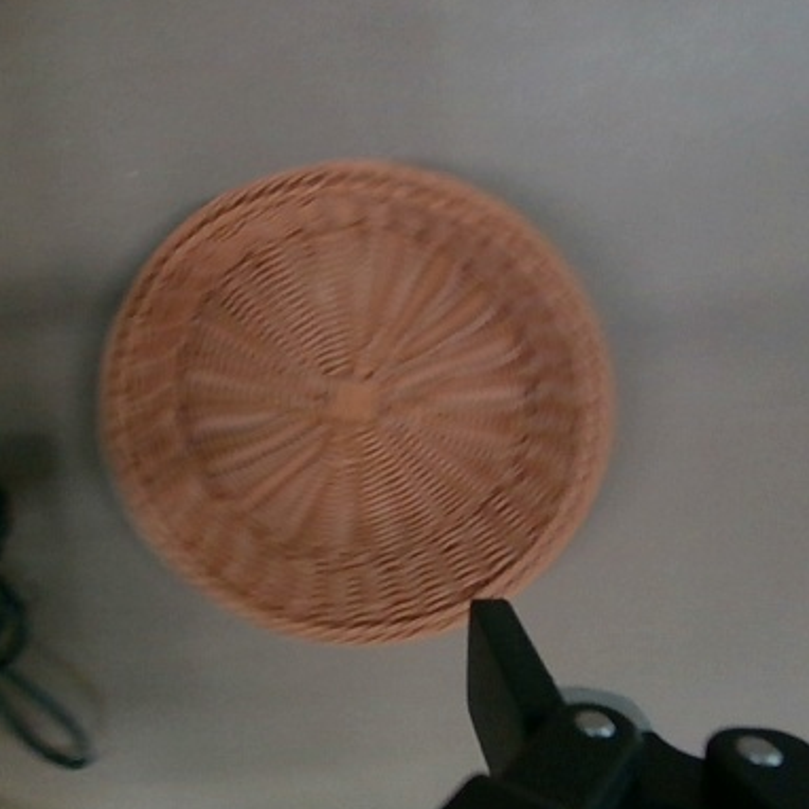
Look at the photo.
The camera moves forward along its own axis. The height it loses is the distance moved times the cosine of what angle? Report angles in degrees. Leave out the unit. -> 19
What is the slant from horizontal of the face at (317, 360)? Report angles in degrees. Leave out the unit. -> 0
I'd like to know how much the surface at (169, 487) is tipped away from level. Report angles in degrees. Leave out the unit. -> 59
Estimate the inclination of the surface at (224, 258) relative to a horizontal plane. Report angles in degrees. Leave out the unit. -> 52
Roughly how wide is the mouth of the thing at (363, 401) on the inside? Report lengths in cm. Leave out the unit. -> 27.7
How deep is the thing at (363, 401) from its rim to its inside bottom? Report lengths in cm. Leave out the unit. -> 4.3
